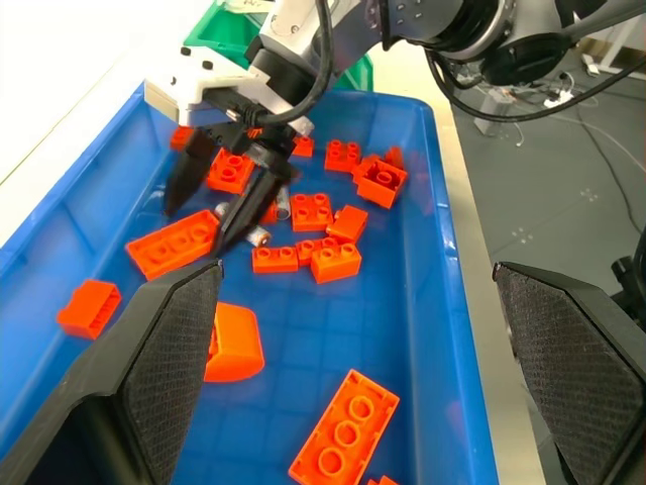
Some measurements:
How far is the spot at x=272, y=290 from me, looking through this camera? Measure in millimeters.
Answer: I'd estimate 253 mm.
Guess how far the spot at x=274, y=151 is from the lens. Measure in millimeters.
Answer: 251 mm or so.
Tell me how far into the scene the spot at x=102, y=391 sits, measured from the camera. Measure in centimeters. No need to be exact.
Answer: The spot at x=102, y=391 sits about 5 cm away.
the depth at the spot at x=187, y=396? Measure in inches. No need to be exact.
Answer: The depth is 3 in.
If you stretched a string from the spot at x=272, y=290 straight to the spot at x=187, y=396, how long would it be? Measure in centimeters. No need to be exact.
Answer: It comes to 18 cm.
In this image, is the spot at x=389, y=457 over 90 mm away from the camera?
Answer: yep
